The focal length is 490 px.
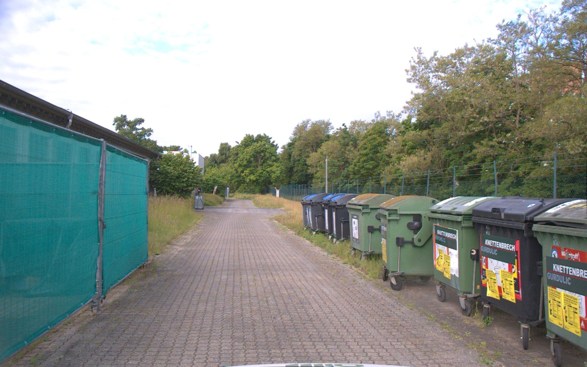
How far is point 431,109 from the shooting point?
177ft

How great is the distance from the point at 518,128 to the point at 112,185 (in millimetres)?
37895

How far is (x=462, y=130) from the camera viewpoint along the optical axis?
43.2 metres

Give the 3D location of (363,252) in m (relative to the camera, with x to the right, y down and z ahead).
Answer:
(1.40, 1.49, 10.69)

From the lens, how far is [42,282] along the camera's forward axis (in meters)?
4.34

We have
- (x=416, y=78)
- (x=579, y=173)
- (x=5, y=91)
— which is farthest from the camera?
(x=416, y=78)

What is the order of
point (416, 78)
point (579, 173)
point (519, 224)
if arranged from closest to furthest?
point (519, 224) → point (579, 173) → point (416, 78)

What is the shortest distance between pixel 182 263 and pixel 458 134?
1286 inches

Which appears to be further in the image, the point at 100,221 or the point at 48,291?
the point at 100,221

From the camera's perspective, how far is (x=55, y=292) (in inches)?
180

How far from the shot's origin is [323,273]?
366 inches

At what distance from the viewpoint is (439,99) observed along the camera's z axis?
160 ft

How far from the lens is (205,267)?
9929 millimetres

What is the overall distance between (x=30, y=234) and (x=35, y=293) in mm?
499

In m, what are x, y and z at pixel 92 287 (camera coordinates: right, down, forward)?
(-2.36, 1.17, 5.67)

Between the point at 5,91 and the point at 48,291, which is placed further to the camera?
the point at 5,91

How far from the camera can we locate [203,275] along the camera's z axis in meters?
8.70

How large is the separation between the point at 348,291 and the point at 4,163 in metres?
5.18

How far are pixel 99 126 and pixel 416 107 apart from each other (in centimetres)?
3173

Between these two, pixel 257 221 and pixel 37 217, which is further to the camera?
pixel 257 221

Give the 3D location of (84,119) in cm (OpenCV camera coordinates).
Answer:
(-827, -226, 1913)

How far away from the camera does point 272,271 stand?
30.2 ft

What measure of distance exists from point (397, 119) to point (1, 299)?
72181 millimetres
